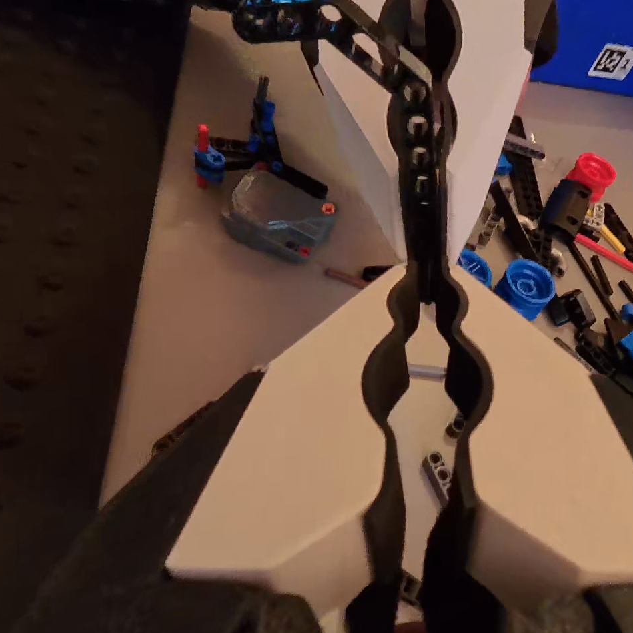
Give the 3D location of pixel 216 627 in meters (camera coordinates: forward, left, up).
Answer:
(0.061, 0.010, -0.034)

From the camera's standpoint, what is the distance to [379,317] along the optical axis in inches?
4.27

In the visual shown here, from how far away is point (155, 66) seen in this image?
0.332 meters

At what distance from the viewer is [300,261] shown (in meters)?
0.288

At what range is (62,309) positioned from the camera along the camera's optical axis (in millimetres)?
237

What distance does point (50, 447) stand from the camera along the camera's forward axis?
20.8 cm

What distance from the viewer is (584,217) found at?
1.086 ft

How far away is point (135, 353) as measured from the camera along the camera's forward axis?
25.1cm

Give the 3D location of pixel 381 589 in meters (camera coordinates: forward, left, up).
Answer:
(0.204, -0.028, -0.104)

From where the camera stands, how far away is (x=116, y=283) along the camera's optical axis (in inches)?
9.99

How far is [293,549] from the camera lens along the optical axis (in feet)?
0.220
